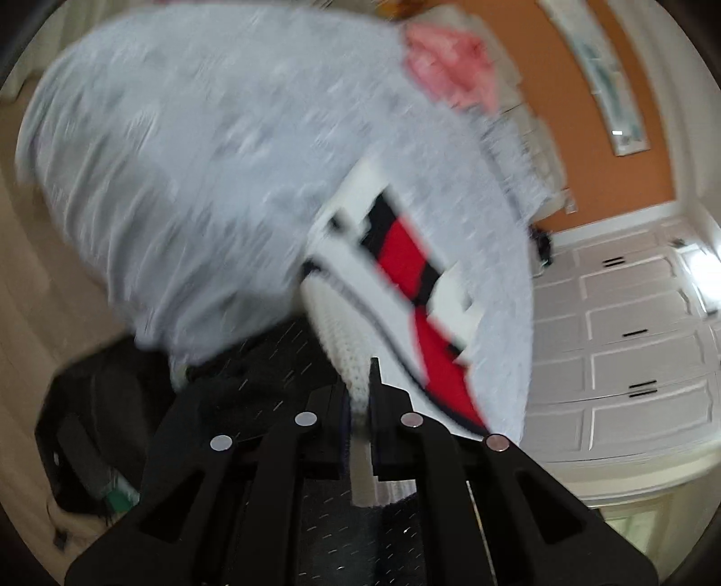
> How far does pixel (502, 125) lie from the point of view of this shot? Give it in inches.
54.5 inches
> Looking at this photo, what's the depth of the pale grey-blue cover at (203, 157)? Give it in inches. Answer 'n/a' if you can't see it.
10.5 inches
> Do you have the pink garment in sight?
yes
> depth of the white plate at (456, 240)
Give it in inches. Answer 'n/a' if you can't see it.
n/a
